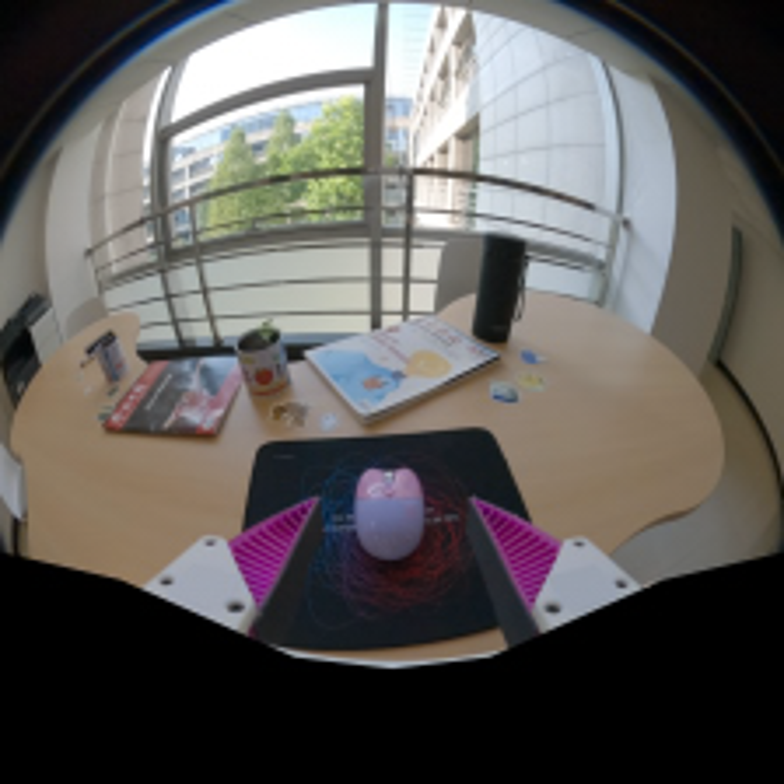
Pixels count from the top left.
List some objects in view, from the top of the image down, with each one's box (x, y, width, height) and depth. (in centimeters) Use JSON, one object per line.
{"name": "black cylindrical speaker", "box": [472, 234, 56, 109], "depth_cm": 48.9}
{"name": "white book", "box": [304, 315, 196, 109], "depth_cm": 47.3}
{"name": "potted plant", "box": [234, 318, 56, 78], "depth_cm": 38.9}
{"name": "red magazine", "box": [105, 357, 137, 77], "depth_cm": 42.4}
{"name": "small sticker", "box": [518, 374, 28, 18], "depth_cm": 47.9}
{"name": "small sticker", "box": [490, 382, 28, 20], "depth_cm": 46.1}
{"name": "small sticker", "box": [318, 413, 22, 17], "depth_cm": 40.1}
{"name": "black mouse pad", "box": [245, 427, 283, 224], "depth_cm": 21.9}
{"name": "pink computer mouse", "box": [354, 469, 70, 91], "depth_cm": 25.8}

